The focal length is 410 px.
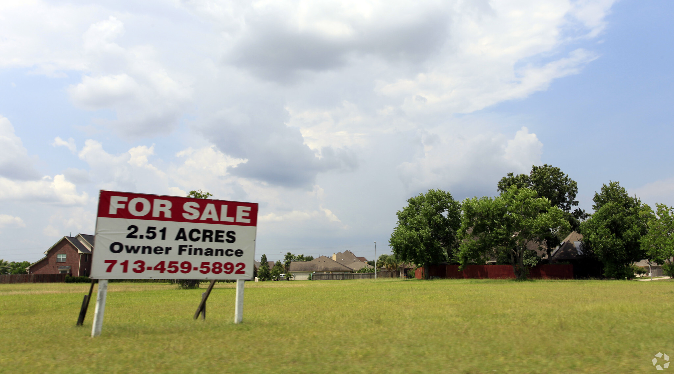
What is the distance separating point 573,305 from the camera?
15.8 m

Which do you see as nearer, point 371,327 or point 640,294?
point 371,327

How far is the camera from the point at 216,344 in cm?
904

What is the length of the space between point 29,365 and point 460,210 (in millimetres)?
51231

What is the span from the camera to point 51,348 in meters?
8.84

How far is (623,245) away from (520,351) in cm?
4878

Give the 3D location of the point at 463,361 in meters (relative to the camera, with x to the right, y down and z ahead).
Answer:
(2.24, 3.09, 7.32)

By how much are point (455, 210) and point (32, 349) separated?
57.7m

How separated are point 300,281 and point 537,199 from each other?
48.1 metres

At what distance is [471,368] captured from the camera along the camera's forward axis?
689 cm

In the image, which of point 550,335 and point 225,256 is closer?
point 550,335

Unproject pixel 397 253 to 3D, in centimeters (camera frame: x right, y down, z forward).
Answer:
(862, 944, 5884)

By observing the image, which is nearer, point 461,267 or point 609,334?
point 609,334

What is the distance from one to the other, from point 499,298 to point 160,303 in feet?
54.4

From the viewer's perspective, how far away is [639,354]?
7613mm

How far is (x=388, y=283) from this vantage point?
164 feet

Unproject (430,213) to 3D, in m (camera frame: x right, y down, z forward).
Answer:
(13.48, 3.78, 59.47)

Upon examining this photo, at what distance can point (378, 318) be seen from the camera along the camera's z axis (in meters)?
13.2

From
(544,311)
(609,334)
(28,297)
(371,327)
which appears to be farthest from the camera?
(28,297)

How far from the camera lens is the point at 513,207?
4350 centimetres

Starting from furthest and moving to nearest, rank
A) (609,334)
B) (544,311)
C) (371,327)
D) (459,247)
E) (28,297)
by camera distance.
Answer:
(459,247) → (28,297) → (544,311) → (371,327) → (609,334)

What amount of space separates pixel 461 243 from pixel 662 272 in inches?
2006

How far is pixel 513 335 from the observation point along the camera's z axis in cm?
971
